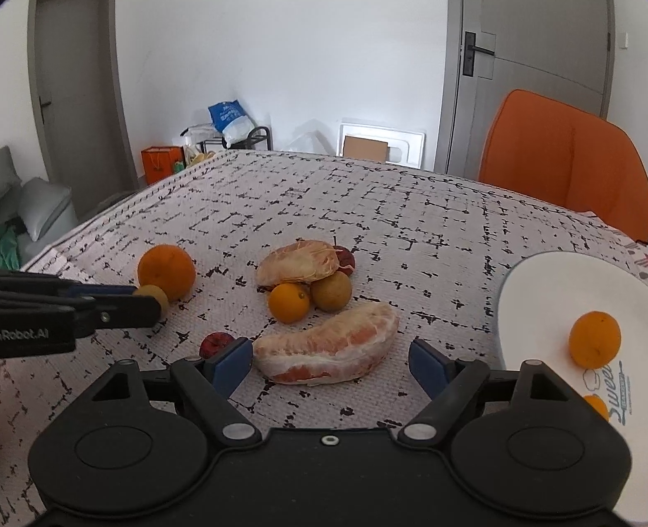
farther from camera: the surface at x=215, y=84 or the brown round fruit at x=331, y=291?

surface at x=215, y=84

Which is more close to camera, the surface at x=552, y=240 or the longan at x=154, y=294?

longan at x=154, y=294

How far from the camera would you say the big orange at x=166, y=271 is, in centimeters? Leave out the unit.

18.7

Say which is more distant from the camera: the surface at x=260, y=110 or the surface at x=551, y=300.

surface at x=260, y=110

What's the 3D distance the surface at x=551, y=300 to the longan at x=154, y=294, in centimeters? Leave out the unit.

26.2

